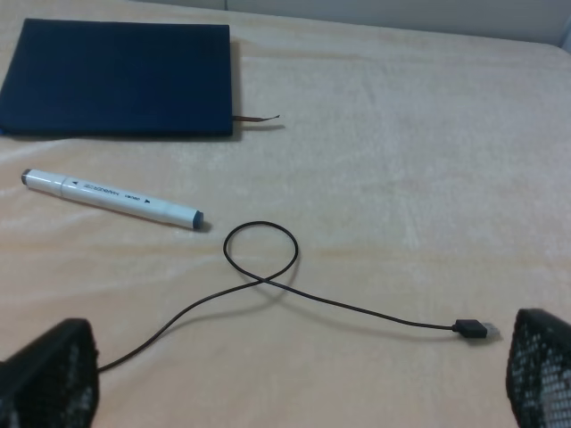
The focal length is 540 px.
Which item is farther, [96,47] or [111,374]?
[96,47]

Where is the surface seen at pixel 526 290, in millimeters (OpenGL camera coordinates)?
(187, -59, -428)

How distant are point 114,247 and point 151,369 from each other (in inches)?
4.20

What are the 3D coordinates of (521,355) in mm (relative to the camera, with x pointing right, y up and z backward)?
(46, -28, -109)

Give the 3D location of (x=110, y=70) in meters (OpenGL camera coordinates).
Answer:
(-0.176, 0.143, -0.544)

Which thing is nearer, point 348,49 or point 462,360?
point 462,360

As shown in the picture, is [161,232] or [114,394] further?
[161,232]

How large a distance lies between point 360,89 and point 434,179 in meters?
0.138

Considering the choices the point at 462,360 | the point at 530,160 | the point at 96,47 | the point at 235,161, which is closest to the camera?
the point at 462,360

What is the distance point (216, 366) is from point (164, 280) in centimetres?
7.9

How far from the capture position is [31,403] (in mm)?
88

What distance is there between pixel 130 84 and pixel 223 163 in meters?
0.133

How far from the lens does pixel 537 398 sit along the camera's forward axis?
10.3cm

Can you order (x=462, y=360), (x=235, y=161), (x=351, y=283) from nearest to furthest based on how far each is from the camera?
(x=462, y=360), (x=351, y=283), (x=235, y=161)

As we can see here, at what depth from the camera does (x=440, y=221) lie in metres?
0.466

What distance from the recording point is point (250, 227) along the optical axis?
0.445m

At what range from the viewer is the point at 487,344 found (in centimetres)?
39.5

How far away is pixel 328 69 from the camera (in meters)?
0.593

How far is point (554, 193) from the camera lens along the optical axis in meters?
0.500

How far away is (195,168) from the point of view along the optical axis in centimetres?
48.1

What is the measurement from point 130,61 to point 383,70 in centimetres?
26.8

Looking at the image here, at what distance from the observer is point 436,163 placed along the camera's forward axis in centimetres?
51.2

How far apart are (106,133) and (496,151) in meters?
0.368
